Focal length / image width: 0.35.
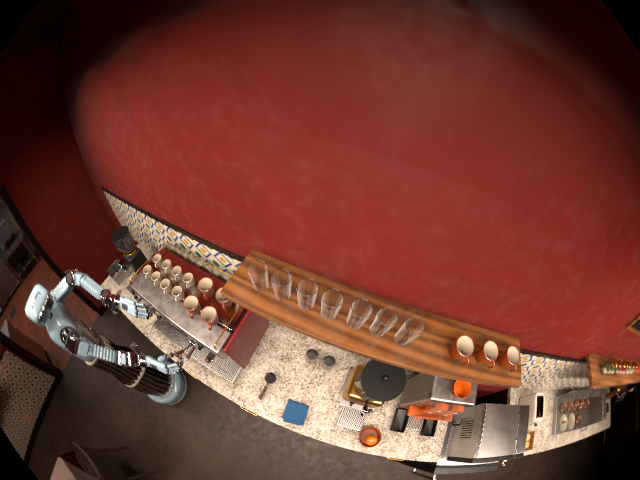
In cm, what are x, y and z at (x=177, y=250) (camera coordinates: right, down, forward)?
(-88.3, 6.5, 118.7)

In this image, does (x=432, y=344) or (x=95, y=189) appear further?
(x=95, y=189)

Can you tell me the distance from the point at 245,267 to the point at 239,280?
6.5 centimetres

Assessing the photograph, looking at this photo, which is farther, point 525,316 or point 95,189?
point 95,189

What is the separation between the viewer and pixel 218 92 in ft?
1.592

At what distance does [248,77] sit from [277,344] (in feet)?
4.574

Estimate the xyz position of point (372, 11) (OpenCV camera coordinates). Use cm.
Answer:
(10.0, -43.6, 25.6)

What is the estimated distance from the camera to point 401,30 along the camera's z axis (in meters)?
0.267

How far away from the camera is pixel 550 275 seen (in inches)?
17.20

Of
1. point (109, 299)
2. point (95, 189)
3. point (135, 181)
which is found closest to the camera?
point (109, 299)

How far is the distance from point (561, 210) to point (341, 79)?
632 millimetres

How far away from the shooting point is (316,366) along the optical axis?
1.232 metres

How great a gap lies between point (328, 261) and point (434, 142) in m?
0.525

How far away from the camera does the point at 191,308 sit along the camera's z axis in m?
0.942

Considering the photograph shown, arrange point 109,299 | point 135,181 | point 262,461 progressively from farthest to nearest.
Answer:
point 262,461 → point 135,181 → point 109,299

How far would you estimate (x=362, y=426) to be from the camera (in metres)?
0.967

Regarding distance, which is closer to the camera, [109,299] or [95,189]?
[109,299]

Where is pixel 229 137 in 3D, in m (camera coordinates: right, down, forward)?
(-0.271, -0.307, 0.581)

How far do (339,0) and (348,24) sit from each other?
6.2cm

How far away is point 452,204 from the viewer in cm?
47.2

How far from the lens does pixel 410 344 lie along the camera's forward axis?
2.212 ft

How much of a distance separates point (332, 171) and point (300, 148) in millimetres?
101

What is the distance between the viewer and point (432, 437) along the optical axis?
2.877 ft
